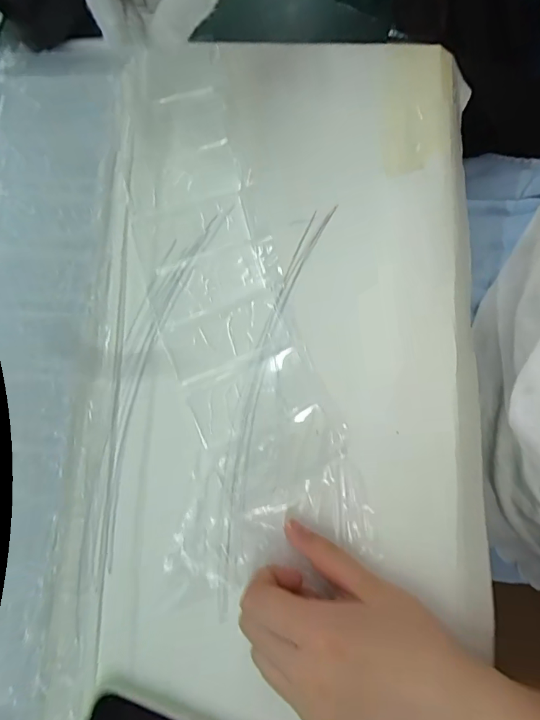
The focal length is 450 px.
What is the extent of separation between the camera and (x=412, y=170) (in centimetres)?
31.5

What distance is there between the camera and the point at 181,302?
313 mm

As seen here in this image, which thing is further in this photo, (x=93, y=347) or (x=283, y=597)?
(x=93, y=347)

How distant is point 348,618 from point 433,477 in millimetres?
98

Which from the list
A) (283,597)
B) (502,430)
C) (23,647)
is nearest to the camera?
(283,597)

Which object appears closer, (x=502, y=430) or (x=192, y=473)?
(x=192, y=473)

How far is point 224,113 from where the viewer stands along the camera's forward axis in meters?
0.333

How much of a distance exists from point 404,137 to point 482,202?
10.1cm

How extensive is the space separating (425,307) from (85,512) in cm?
26.2

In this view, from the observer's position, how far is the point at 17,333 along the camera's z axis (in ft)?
0.973

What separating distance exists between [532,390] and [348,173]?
0.191 meters

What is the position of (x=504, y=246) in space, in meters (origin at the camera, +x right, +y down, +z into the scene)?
(0.183, -0.088, 0.350)

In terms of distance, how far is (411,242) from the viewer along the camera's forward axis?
1.044 ft

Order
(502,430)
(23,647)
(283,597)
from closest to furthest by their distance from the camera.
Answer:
(283,597) < (23,647) < (502,430)

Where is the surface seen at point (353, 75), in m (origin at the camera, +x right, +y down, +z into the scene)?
(0.062, -0.211, 0.334)

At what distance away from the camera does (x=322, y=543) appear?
26.4cm

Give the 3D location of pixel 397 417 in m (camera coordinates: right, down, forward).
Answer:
(0.082, 0.037, 0.289)

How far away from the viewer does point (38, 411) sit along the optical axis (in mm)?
285

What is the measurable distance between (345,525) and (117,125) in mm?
310

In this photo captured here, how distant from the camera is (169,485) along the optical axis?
0.956 feet

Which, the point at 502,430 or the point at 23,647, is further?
the point at 502,430

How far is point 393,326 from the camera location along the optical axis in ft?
1.017

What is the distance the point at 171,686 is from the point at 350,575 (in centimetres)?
12.2
